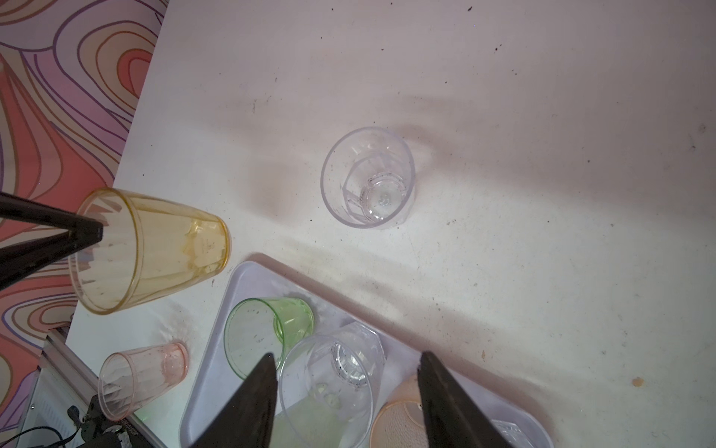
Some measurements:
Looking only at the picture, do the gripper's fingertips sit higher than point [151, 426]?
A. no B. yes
B.
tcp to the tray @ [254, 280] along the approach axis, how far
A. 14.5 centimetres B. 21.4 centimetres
B.
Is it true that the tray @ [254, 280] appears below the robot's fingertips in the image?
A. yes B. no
B.
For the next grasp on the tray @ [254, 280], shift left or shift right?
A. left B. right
A.
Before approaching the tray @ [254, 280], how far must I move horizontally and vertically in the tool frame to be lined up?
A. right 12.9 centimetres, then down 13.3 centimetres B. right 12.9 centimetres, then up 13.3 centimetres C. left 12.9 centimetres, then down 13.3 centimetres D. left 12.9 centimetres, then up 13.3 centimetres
C.
